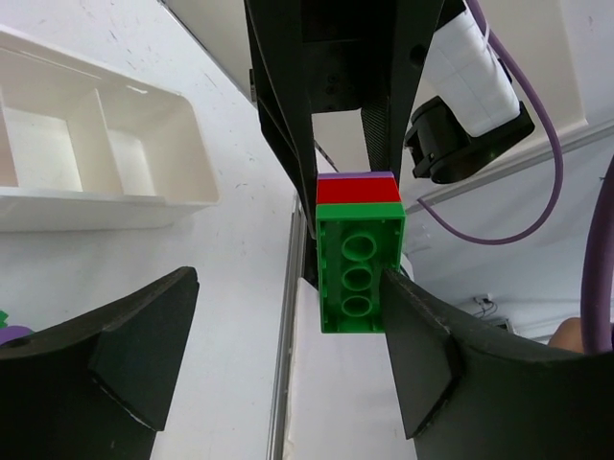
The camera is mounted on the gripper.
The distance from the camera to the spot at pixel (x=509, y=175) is 104 cm.
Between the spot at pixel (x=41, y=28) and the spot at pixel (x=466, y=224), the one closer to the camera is the spot at pixel (x=41, y=28).
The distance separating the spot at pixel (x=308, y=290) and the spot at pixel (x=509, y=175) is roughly 72 cm.
